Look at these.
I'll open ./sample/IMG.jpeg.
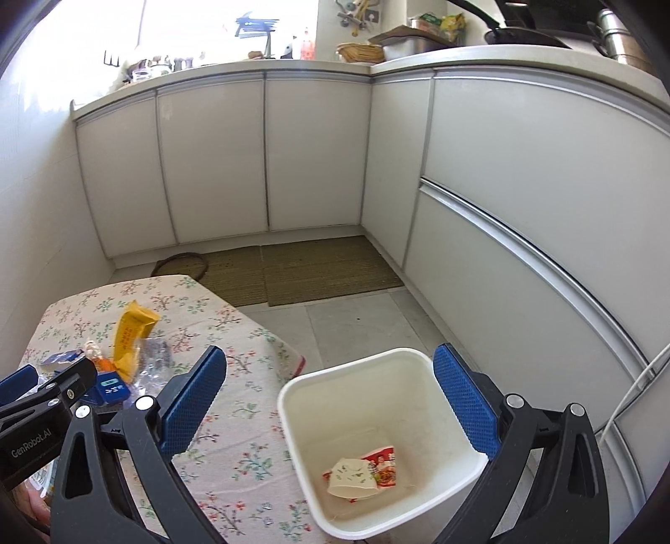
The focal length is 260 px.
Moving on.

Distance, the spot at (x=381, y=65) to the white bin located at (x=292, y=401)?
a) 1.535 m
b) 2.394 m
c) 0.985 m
c
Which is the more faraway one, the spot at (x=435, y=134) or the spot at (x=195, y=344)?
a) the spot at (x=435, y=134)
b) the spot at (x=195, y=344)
a
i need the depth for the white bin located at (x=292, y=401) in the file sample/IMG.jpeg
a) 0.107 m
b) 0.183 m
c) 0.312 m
c
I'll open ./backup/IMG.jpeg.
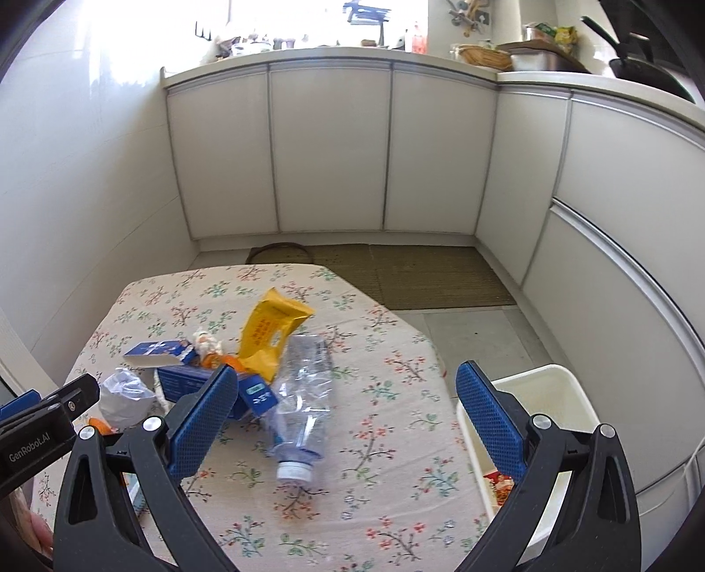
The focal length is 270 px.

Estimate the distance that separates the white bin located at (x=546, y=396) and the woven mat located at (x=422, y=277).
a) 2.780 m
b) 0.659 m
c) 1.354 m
b
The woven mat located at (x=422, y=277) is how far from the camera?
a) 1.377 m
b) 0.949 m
b
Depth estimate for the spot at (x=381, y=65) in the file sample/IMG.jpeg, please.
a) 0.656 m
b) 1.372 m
a
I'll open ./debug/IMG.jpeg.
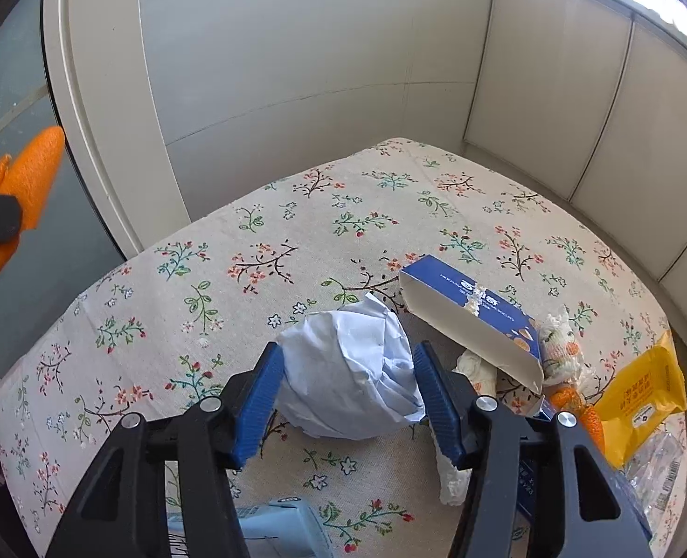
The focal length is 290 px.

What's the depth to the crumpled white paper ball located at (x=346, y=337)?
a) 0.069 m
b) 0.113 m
b
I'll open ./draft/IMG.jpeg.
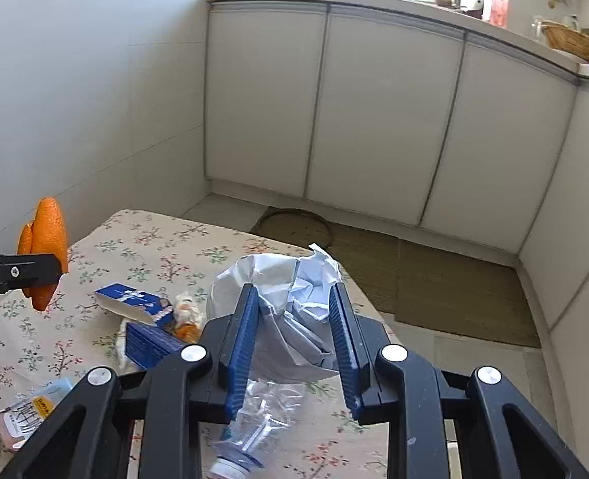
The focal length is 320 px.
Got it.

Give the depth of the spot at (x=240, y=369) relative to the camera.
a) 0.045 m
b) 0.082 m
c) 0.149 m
b
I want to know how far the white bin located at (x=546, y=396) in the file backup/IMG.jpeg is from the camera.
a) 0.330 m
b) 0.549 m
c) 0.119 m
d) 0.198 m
a
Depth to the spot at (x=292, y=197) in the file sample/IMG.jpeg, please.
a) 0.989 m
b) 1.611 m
a
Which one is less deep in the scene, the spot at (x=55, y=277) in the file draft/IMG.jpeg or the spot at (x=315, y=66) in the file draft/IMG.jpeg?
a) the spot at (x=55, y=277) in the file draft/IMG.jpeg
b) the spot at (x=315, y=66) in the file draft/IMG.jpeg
a
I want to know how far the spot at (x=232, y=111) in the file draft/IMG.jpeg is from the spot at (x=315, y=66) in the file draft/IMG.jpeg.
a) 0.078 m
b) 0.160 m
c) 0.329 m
c
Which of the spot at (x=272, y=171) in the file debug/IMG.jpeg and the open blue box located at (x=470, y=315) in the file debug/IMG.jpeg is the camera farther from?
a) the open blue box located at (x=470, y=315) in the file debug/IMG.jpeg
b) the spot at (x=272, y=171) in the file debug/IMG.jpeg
b
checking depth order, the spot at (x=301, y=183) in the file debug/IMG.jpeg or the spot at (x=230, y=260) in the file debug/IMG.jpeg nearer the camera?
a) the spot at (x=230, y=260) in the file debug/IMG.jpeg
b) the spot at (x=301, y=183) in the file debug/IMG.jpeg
a
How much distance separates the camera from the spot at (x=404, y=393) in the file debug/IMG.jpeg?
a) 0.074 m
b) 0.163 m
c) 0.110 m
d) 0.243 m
c
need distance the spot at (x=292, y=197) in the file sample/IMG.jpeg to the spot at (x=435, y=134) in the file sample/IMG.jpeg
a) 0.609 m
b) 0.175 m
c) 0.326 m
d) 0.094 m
a
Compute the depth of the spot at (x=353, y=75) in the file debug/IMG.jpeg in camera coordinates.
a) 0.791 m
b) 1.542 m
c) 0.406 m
c
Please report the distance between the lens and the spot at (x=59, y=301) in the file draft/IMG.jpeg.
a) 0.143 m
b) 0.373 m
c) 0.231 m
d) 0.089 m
b
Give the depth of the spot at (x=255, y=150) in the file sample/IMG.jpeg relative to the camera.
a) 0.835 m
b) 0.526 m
a
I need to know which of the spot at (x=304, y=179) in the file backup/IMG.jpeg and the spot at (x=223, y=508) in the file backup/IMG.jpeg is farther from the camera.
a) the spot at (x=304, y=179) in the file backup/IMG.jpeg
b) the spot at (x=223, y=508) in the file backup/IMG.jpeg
a
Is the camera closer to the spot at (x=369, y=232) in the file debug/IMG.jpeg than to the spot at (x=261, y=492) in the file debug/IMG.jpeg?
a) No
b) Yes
a
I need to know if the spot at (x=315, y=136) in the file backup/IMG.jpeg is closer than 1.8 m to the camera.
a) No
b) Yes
b
